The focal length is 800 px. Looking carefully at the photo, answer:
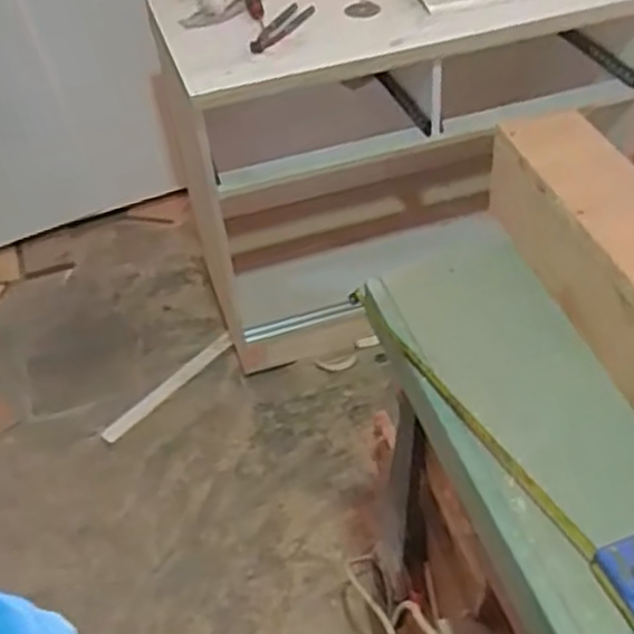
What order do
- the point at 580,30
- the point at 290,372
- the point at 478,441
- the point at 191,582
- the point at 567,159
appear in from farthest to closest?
1. the point at 290,372
2. the point at 580,30
3. the point at 191,582
4. the point at 567,159
5. the point at 478,441

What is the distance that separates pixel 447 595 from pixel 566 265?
18.57 inches

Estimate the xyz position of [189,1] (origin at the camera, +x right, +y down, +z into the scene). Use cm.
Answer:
(-31.4, -77.5, 195.2)

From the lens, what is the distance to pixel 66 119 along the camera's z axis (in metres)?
1.573

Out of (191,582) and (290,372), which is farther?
(290,372)

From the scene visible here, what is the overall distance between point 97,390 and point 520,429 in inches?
58.09

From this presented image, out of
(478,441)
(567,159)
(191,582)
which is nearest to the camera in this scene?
(478,441)

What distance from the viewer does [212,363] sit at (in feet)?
6.939

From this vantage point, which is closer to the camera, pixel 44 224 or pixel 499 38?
pixel 499 38

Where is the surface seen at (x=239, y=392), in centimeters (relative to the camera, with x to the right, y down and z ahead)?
(-20.5, 19.9, 210.9)

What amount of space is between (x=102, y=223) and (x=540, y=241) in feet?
6.584

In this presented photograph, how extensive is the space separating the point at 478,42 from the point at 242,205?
953 millimetres

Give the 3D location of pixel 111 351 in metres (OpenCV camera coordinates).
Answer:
(-0.577, 0.095, 2.233)

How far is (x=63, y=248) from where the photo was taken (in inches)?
102.56

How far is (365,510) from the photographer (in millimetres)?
1655

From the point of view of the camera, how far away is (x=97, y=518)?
184.8cm

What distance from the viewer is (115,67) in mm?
1454

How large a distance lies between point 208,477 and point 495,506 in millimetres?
1155

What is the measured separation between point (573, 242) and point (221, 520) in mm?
1117

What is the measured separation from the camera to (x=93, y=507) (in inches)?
73.48

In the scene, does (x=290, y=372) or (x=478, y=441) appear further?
(x=290, y=372)

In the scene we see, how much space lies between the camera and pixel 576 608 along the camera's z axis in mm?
626

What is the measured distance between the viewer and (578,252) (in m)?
0.830
